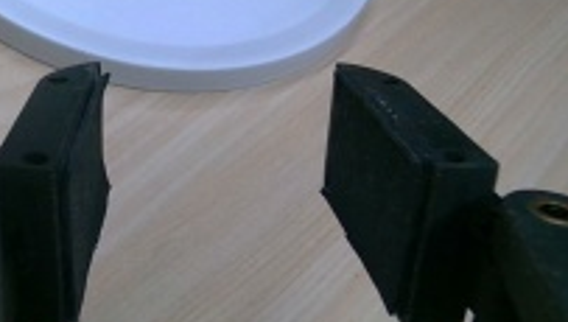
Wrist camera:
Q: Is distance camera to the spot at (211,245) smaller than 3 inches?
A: Nope
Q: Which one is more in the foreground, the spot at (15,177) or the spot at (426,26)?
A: Closer: the spot at (15,177)
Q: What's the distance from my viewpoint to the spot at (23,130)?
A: Estimated at 3.2 inches.
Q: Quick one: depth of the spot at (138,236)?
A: The depth is 7.1 inches.
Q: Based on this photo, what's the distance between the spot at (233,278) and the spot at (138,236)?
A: Just about 1.2 inches.
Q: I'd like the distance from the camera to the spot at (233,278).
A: About 7.3 inches from the camera.
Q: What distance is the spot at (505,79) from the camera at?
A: Around 11.0 inches.
